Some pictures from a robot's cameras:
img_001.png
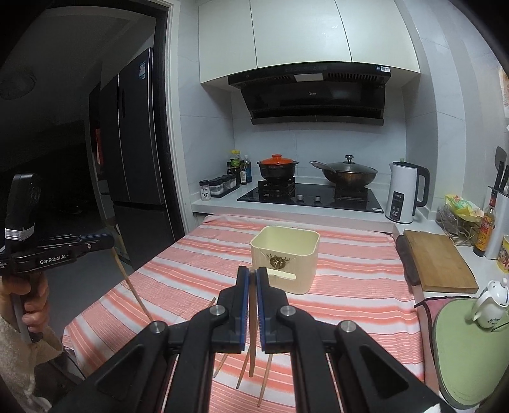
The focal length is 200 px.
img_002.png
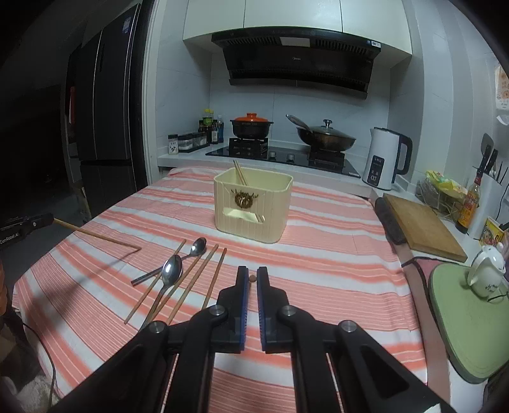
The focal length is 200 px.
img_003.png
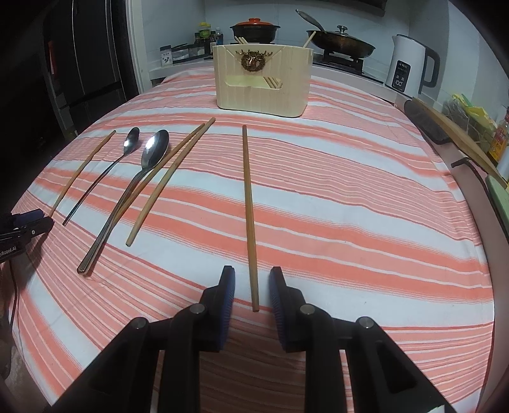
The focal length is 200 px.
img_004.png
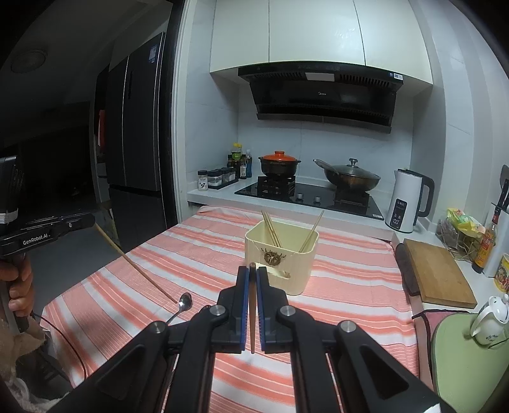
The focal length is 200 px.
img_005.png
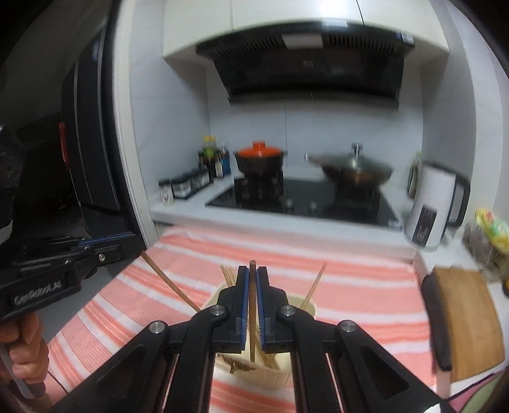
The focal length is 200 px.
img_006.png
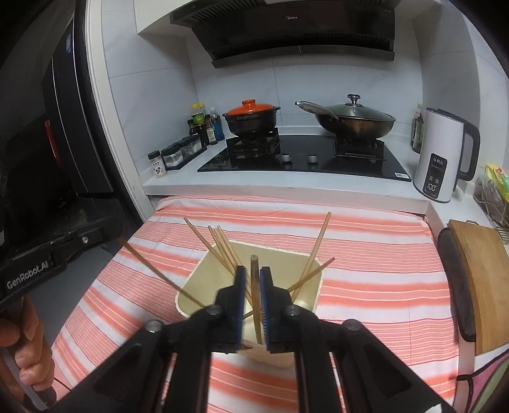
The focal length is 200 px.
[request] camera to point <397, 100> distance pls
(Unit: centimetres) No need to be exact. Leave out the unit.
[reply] 62
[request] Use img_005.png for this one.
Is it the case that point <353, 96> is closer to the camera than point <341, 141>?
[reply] yes
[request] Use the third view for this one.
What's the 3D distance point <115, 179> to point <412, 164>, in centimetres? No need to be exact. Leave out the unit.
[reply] 42
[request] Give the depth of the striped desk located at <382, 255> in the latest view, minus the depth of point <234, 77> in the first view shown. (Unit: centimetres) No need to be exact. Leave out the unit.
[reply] -55
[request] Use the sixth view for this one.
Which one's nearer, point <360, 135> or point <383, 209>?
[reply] point <383, 209>
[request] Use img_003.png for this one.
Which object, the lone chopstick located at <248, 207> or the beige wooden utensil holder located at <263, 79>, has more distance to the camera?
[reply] beige wooden utensil holder
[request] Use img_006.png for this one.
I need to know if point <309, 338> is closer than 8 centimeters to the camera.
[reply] yes
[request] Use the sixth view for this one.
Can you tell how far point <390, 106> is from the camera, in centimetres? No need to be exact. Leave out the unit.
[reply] 66
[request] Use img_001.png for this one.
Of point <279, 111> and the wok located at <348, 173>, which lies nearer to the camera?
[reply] wok located at <348, 173>
